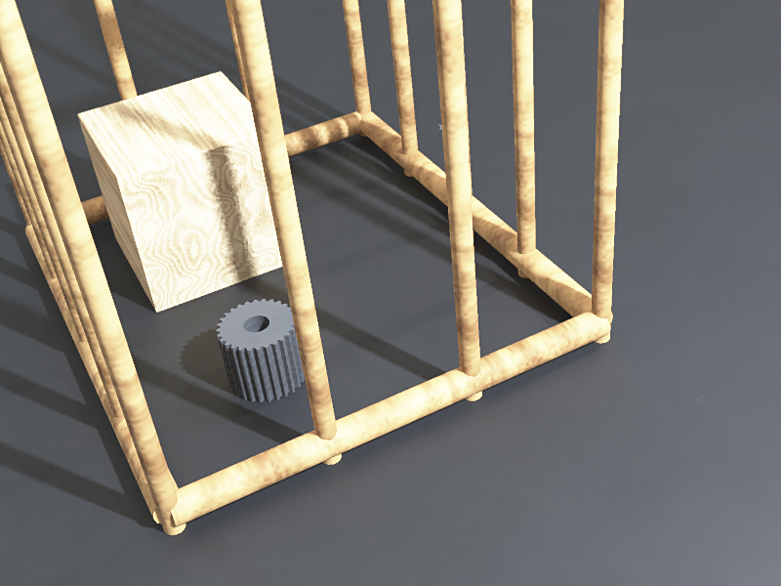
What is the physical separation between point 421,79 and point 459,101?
0.861ft

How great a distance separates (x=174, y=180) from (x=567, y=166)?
0.174 meters

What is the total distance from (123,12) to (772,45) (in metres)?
0.382

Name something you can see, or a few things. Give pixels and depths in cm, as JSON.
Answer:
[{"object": "block", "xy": [184, 188], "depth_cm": 37.3}]

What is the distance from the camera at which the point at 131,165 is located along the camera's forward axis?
36.6 centimetres

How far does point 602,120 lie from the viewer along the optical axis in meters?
0.306

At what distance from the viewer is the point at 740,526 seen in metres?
0.290

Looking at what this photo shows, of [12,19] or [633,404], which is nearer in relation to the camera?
[12,19]

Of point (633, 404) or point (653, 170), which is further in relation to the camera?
point (653, 170)

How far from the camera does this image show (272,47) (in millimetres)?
581

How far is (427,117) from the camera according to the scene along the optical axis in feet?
1.635

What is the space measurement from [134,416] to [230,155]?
12.8 cm

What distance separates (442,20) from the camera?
26.1 cm

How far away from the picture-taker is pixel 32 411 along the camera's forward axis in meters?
0.357

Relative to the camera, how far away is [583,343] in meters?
0.349

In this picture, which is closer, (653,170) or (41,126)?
(41,126)

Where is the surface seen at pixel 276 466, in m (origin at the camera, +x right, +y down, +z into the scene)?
(-0.034, 0.052, 0.312)

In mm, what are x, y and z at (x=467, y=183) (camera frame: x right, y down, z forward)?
(22, -31, 291)
